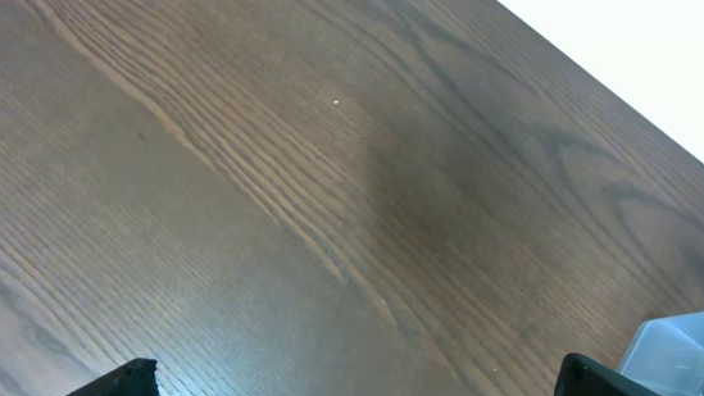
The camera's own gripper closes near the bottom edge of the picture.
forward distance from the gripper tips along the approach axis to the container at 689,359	228 millimetres
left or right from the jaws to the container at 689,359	right
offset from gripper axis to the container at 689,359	324 millimetres right, 210 millimetres down
